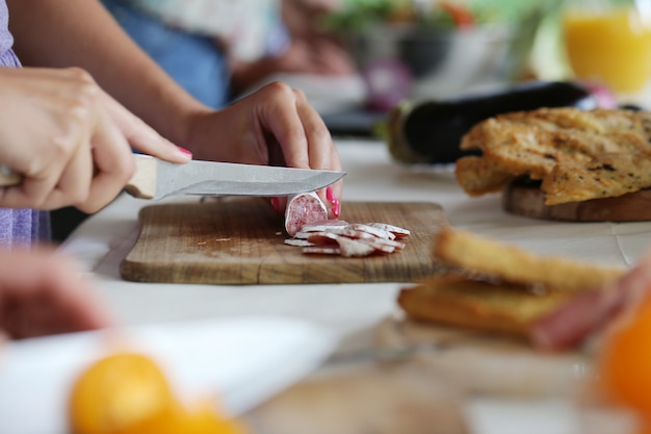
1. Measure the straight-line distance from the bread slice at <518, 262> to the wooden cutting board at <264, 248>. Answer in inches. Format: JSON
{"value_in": 11.3}
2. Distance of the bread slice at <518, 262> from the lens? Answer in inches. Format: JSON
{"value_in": 29.0}
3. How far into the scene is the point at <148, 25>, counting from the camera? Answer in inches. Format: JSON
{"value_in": 71.5}
